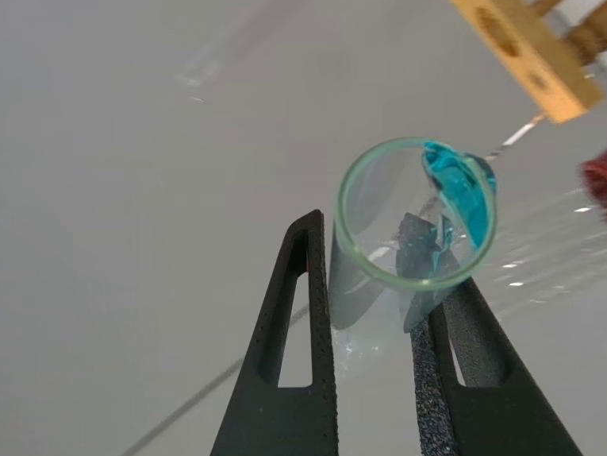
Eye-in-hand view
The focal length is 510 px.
**The spot at pixel <523, 183> or the spot at pixel <197, 392>: which one is nearer the camera?
(A) the spot at pixel <197, 392> (B) the spot at pixel <523, 183>**
(B)

**Estimate the camera's range to the spot at pixel <584, 1>.
(A) 0.208 m (B) 0.328 m**
(B)

**How far does the spot at pixel <605, 415> lie from the point of view of this shot?
(A) 0.396 m (B) 0.567 m**
(A)

**How far does the spot at pixel <94, 75> lie from the point of view of this shot?
(A) 0.450 m (B) 1.432 m (C) 0.252 m (D) 0.802 m**
(A)

**What's the distance from my viewpoint to the spot at pixel <282, 11>?
(A) 0.672 m (B) 0.410 m**
(B)

**What depth does the camera see the spot at pixel <429, 115> at?
(A) 3.447 m (B) 0.816 m (C) 0.397 m (D) 1.677 m**
(C)

**Report the point-to-point distance between the spot at pixel <197, 392> and the spot at pixel <523, 183>.
(A) 1.030 m (B) 0.487 m (C) 0.709 m (D) 0.335 m**
(D)

